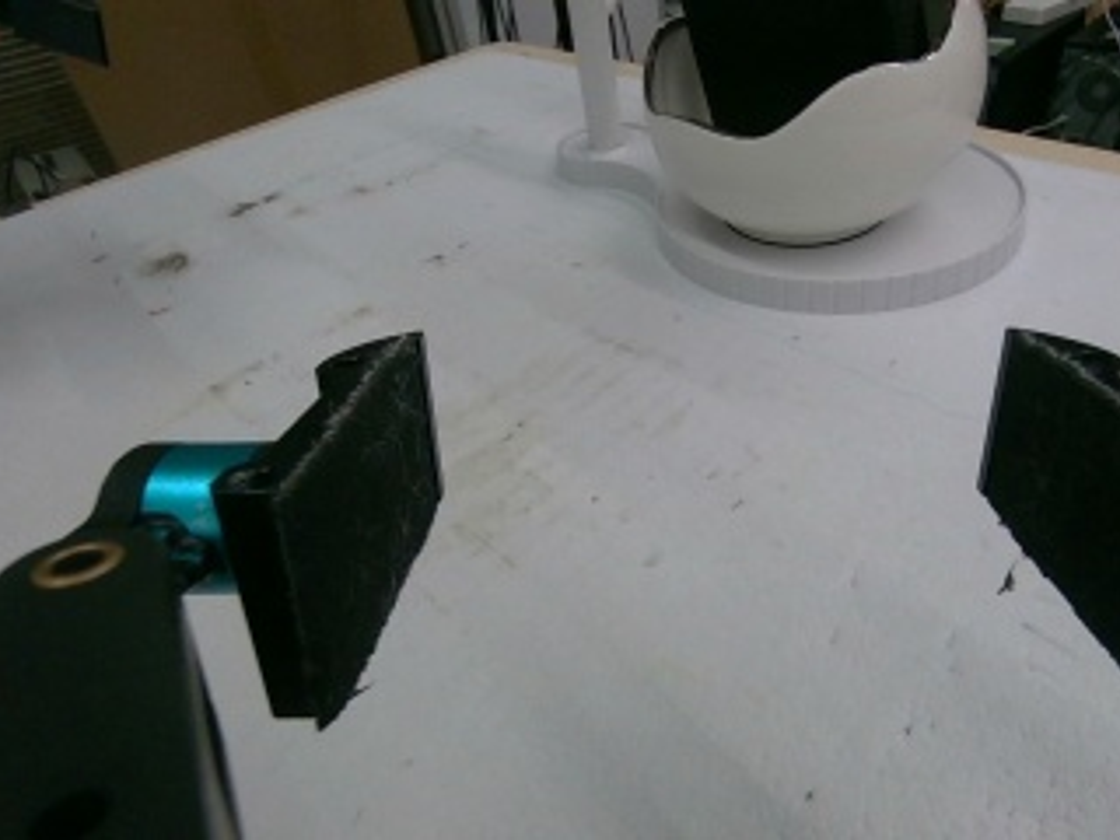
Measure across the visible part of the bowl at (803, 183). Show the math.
Actual span ~ 12.1 cm
Opposite edges: (651, 137), (976, 117)
Apparent span = sqrt((976 - 651)**2 + (137 - 117)**2) = 326 px
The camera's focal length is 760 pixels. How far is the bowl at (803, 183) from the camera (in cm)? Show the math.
Depth = focal length * actual span / apparent span = 760 * 12.1 / 326 = 28.2 cm
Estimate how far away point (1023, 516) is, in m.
0.10
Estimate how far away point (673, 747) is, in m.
0.17
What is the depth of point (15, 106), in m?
2.01
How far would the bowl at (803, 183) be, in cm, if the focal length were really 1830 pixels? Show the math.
Depth = focal length * actual span / apparent span = 1830 * 12.1 / 326 = 67.9 cm
